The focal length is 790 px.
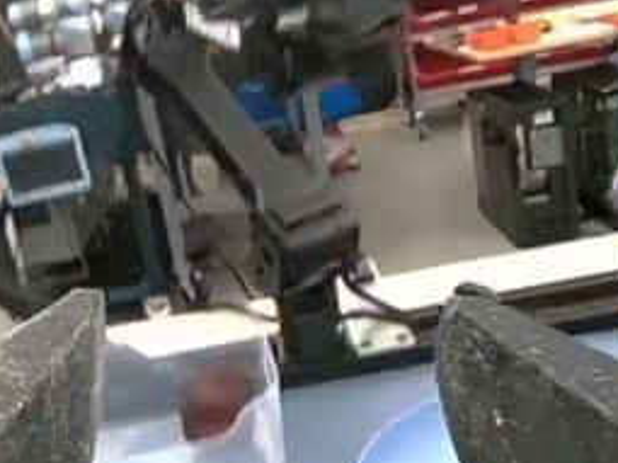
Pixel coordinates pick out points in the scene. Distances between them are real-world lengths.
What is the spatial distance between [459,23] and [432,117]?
80.8 cm

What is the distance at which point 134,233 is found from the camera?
114.03 inches

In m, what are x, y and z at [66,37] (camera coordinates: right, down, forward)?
(-0.837, -0.669, 2.568)

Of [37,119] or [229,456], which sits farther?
[37,119]

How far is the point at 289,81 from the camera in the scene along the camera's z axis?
548mm

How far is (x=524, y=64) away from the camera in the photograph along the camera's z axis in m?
3.145

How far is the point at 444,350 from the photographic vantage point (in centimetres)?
10.6

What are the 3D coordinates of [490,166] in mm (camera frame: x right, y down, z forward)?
(698, -263, 3202)

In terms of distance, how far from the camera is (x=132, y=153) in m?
2.741

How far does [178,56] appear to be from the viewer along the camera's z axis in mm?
702

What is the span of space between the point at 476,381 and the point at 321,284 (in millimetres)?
585

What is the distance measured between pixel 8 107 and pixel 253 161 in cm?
215.4

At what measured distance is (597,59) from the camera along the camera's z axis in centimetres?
324.5

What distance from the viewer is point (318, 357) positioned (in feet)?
2.267

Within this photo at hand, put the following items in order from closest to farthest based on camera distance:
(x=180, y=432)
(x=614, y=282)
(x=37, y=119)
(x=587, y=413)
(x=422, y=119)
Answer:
(x=587, y=413), (x=180, y=432), (x=614, y=282), (x=37, y=119), (x=422, y=119)

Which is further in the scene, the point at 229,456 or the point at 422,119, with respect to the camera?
the point at 422,119

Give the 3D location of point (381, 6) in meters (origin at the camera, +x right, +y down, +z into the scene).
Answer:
(0.038, -0.122, 0.425)

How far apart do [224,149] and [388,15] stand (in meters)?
0.278

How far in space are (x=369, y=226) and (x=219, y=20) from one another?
2.938 metres

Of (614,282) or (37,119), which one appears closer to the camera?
(614,282)

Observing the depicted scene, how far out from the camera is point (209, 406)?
58.3cm

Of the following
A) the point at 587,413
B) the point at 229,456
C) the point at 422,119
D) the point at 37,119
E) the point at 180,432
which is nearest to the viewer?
the point at 587,413

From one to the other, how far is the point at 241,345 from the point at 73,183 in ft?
6.830
